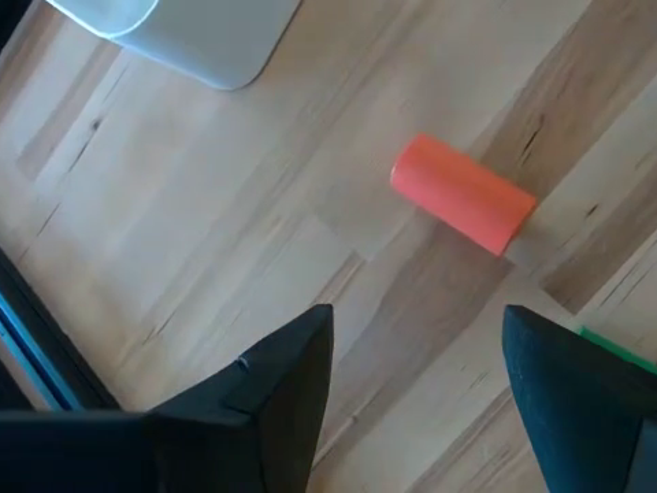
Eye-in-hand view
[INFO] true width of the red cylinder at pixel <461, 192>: 0.029 metres
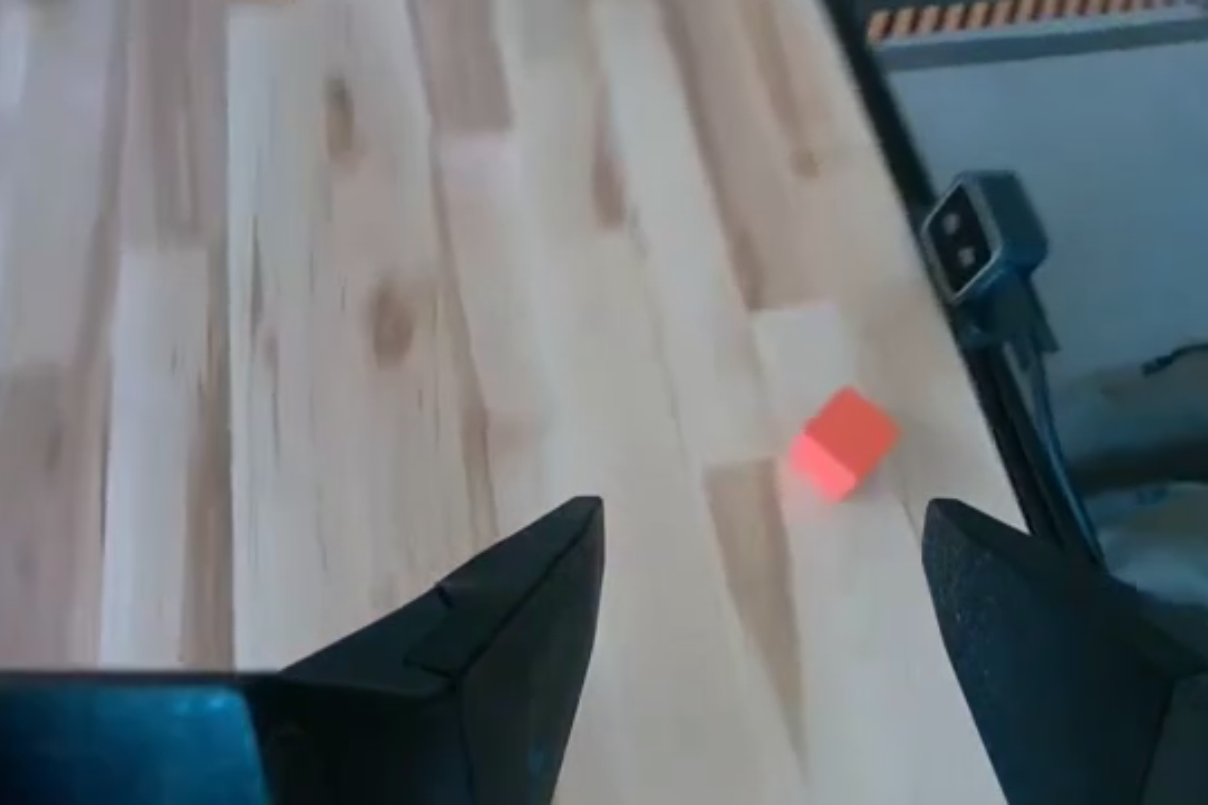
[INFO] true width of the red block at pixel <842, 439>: 0.033 metres
